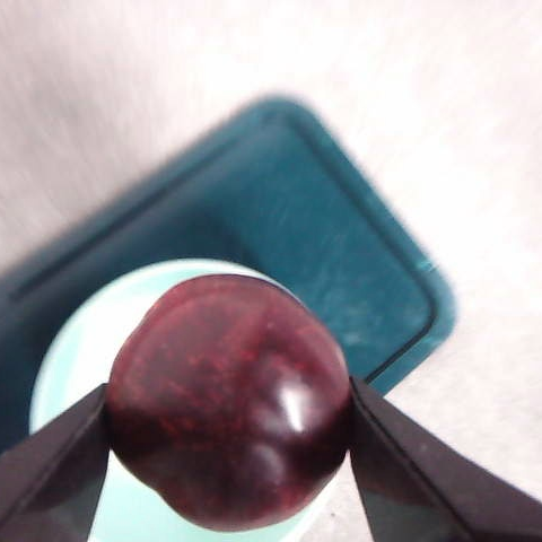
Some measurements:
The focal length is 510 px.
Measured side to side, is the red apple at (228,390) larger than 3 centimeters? yes
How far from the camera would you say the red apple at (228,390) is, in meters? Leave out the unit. 0.099
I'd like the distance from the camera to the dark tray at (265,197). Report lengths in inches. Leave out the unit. 11.0
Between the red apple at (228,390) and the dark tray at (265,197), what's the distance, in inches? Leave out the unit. 7.5
